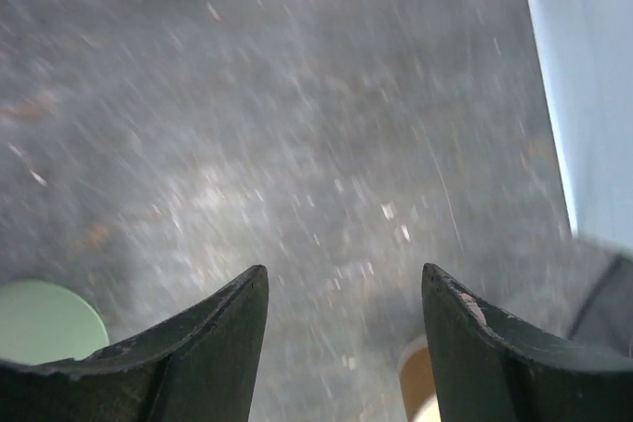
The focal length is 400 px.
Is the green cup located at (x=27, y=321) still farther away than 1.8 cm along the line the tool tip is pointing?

Yes.

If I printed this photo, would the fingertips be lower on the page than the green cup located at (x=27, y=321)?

No.

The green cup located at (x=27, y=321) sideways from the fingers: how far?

Left by 21.8 cm.

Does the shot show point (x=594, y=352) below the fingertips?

Yes.

